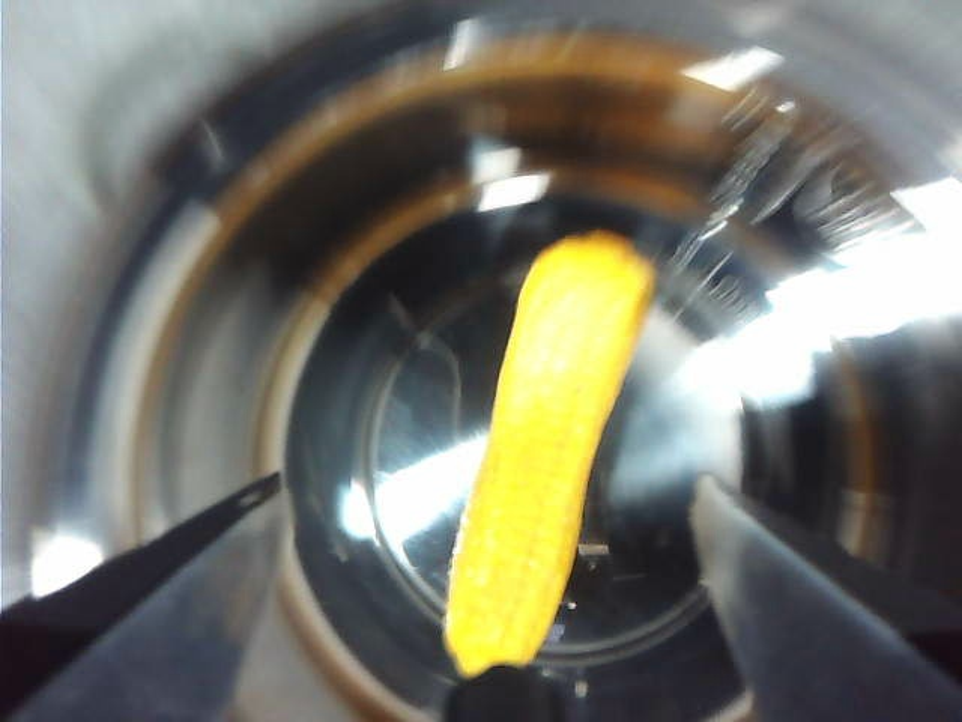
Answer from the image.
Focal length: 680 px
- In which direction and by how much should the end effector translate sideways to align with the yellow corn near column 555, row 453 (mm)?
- 16 millimeters to the right, approximately.
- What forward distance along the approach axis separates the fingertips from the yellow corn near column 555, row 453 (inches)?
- That'd be 1.6 inches.
